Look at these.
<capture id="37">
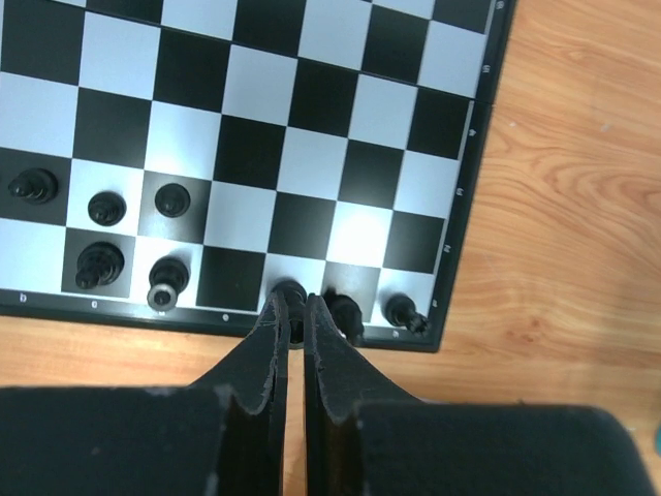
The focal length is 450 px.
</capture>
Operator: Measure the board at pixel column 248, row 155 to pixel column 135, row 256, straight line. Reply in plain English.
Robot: Straight line: 7.3 cm.
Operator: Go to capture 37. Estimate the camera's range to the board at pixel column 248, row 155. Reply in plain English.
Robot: Somewhere near 21.4 cm.
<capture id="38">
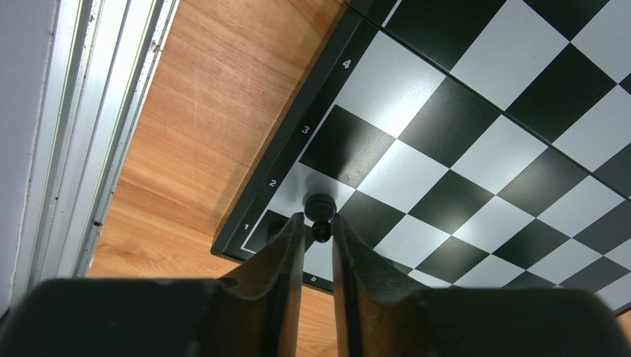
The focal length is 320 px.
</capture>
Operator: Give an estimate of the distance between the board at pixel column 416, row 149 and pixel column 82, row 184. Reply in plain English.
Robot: It comes to 21.1 cm.
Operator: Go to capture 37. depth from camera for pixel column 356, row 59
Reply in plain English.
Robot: Approximately 22.0 cm.
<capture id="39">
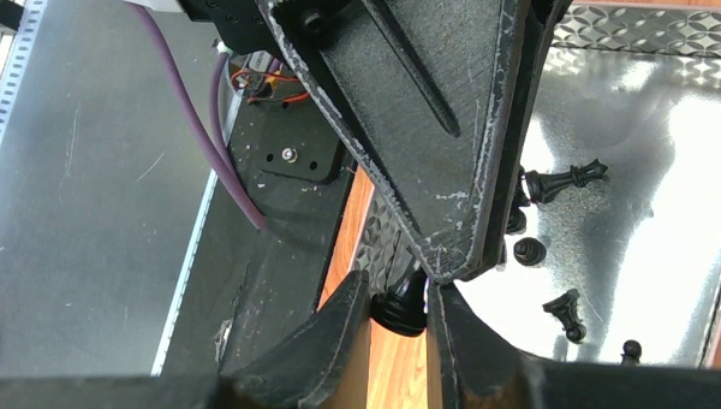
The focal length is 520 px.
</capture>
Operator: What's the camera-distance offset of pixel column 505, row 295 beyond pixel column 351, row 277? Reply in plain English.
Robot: Something like 13.9 cm.
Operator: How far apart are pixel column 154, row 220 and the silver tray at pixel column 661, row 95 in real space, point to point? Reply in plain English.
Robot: ~37.8 cm
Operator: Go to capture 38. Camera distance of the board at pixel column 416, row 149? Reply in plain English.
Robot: Its depth is about 14.3 cm.
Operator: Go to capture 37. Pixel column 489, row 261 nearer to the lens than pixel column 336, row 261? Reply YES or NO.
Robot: NO
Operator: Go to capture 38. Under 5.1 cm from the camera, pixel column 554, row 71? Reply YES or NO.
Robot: NO
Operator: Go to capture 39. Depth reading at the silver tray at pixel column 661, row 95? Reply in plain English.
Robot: Looks like 25.7 cm.
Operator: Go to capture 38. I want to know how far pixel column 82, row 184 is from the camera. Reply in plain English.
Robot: It's roughly 21.0 cm from the lens.
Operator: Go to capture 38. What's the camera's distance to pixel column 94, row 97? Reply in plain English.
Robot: Looks like 17.9 cm.
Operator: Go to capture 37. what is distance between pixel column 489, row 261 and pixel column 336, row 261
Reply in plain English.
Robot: I get 10.4 cm.
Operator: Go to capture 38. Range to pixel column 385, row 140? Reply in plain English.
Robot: Its depth is about 14.0 cm.
